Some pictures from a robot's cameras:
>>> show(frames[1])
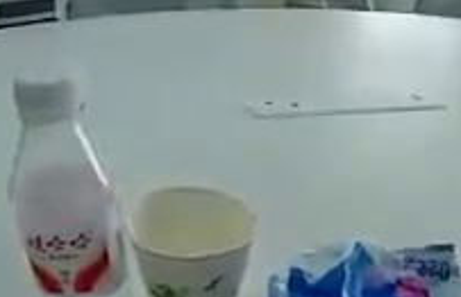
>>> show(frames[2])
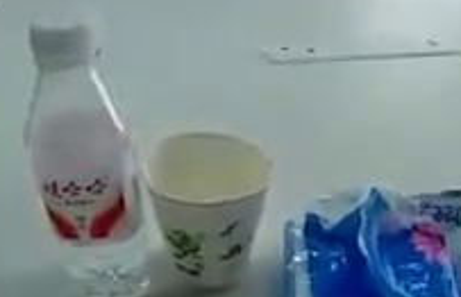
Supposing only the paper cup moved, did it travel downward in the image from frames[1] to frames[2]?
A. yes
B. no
B
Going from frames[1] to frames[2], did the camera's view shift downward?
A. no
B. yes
B
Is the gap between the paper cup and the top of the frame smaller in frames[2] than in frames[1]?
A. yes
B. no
A
